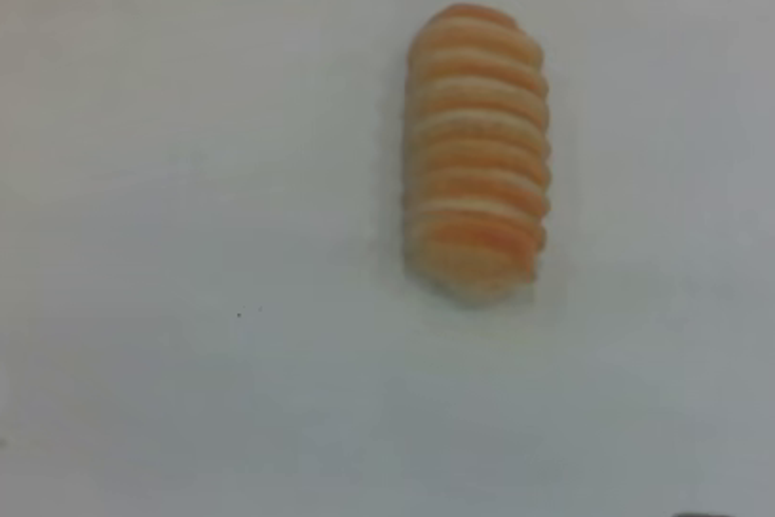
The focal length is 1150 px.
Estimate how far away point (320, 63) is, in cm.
55.5
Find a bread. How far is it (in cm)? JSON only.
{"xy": [477, 177], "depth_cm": 47.2}
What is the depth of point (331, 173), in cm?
52.2
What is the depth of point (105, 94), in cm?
53.7
